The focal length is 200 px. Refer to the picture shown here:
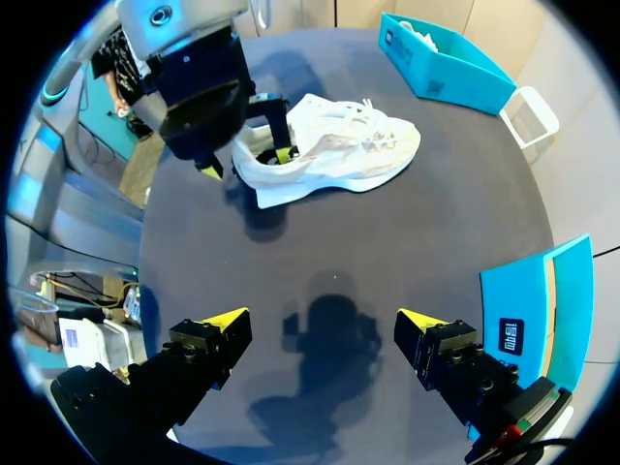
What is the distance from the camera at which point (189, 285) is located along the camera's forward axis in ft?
0.920

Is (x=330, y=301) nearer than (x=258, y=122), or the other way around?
(x=330, y=301)

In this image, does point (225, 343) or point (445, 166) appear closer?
point (225, 343)

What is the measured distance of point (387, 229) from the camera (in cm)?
29.0

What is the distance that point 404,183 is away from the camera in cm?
30.8

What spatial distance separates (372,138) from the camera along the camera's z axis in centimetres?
24.1

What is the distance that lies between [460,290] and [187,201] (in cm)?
49.9

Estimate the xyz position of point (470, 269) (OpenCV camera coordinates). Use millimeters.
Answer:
(239, 51, 268)

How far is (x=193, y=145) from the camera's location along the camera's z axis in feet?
0.371

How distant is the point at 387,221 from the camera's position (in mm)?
293

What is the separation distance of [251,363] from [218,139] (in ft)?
0.952

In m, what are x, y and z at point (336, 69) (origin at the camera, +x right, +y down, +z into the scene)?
(0.034, -0.444, 0.399)

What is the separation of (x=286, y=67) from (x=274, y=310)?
1.959 ft

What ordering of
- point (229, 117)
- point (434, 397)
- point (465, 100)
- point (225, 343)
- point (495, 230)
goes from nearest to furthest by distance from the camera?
point (225, 343) → point (229, 117) → point (434, 397) → point (495, 230) → point (465, 100)

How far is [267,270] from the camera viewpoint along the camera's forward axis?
11.13 inches

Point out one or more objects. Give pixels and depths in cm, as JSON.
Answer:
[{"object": "dark table", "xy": [436, 223], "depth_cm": 28.9}]

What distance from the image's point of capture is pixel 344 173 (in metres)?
0.257

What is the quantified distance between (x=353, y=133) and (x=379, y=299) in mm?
227
